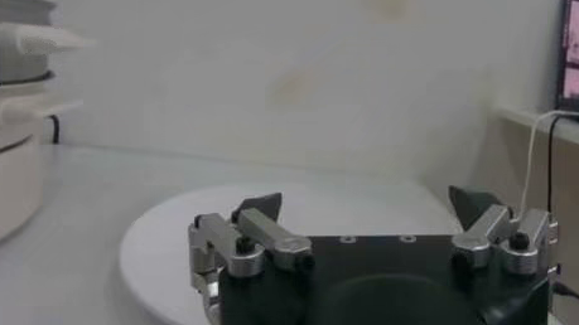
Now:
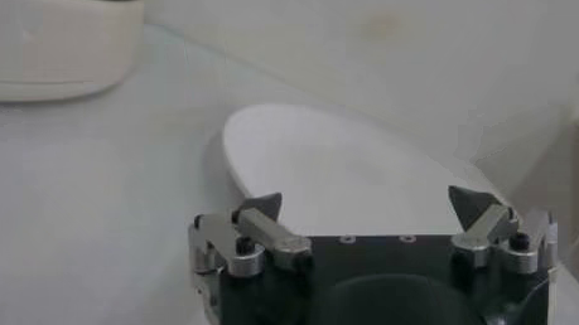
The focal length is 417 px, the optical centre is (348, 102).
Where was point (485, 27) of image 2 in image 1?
[384, 56]
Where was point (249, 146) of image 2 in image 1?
[156, 243]
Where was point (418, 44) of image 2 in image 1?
[328, 89]
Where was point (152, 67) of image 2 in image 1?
[70, 191]
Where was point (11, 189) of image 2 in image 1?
out of view
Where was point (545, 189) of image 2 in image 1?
[491, 183]
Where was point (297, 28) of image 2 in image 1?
[213, 108]
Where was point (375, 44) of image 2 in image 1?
[289, 101]
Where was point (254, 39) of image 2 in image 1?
[176, 130]
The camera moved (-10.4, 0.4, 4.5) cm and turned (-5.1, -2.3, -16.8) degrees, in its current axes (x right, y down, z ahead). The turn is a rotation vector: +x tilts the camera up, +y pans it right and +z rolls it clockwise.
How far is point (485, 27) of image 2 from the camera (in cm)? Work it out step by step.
Same point in image 1: (384, 56)
Lens distortion: small
Corrected for the turn = (384, 56) rotated by (5.1, 2.3, 16.8) degrees = (419, 33)
Parallax in x = 419 - 485 = -66 px
Pixels from centre = 419 - 348 = 71 px
Depth = (focal length * move right - pixels from centre * move ahead) / parallax = (417 * (-10.4) - 71 * 4.5) / (-66) = (-4336.8 - 319.5) / (-66) = -4656.3 / (-66) = 70.5 cm
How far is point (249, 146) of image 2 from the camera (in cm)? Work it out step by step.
Same point in image 1: (156, 243)
Lens distortion: small
Corrected for the turn = (156, 243) rotated by (5.1, 2.3, 16.8) degrees = (153, 145)
Parallax in x = 153 - 249 = -96 px
Pixels from centre = 153 - 348 = -195 px
Depth = (focal length * move right - pixels from centre * move ahead) / parallax = (417 * (-10.4) - (-195) * 4.5) / (-96) = (-4336.8 - (-877.5)) / (-96) = -3459.3 / (-96) = 36.0 cm
